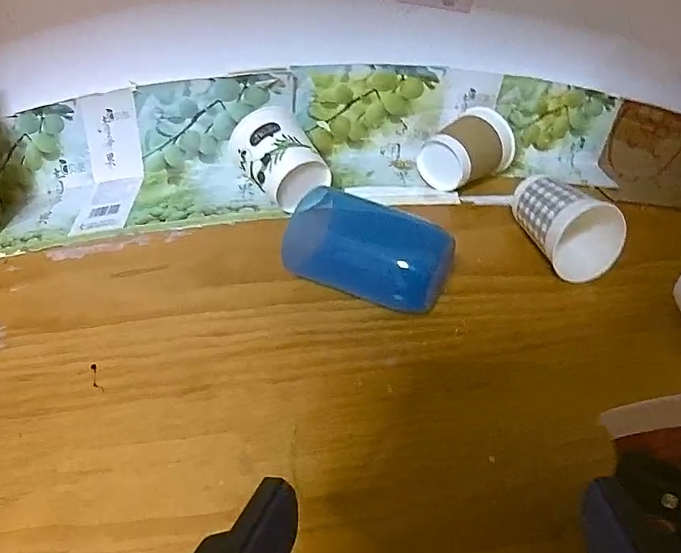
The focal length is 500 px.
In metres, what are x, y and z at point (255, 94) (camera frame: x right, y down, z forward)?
(-0.084, -0.172, 0.446)

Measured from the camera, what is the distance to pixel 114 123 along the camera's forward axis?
1.437 ft

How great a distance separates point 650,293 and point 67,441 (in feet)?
1.453

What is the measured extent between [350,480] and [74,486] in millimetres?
153

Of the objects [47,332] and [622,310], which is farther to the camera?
[622,310]

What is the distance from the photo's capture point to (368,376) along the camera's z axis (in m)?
0.286

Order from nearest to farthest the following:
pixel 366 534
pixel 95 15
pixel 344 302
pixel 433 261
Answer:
pixel 366 534 → pixel 433 261 → pixel 344 302 → pixel 95 15

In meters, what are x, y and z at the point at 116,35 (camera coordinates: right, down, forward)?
(-0.212, -0.225, 0.387)

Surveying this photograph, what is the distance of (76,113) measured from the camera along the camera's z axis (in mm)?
422

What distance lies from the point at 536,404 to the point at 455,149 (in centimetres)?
24.4

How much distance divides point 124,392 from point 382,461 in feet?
0.520

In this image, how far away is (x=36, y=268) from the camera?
1.212 ft

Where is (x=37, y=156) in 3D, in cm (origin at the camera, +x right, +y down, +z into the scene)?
(-31.8, -13.5, 43.9)

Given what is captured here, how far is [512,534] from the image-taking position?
0.207 metres

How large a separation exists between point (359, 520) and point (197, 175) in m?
0.367

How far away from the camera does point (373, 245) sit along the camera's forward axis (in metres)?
0.309

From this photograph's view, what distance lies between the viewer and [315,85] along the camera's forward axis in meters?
0.453

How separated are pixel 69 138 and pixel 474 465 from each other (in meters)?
0.467

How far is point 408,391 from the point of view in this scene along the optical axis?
0.278m

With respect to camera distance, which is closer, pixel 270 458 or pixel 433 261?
pixel 270 458

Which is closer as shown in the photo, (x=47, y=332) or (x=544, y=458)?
(x=544, y=458)

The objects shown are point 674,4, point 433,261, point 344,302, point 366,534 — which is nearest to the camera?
point 366,534

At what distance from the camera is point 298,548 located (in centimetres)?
20.5
